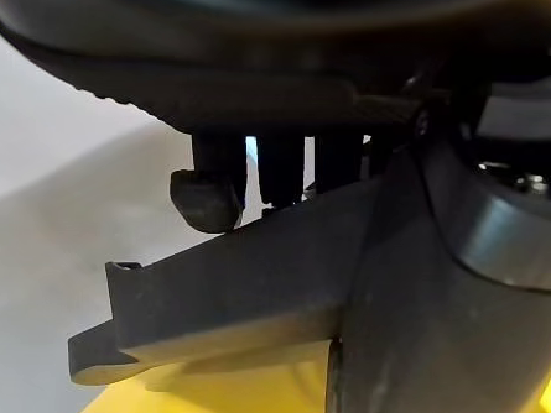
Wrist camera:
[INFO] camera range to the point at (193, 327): 9.5 cm
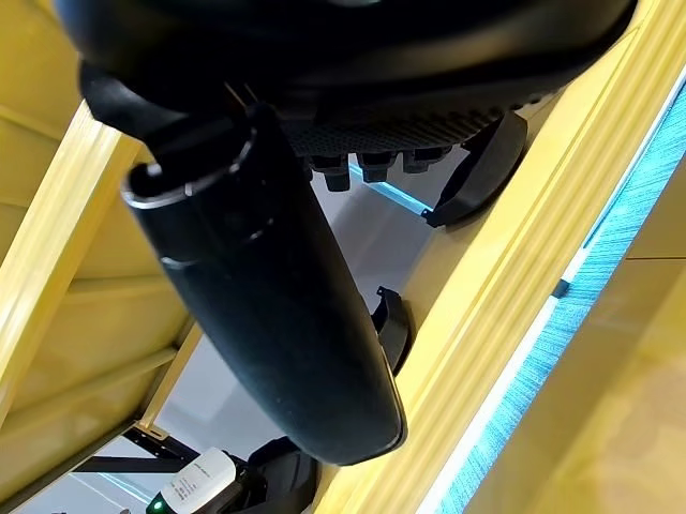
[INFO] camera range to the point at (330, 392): 7.2 cm
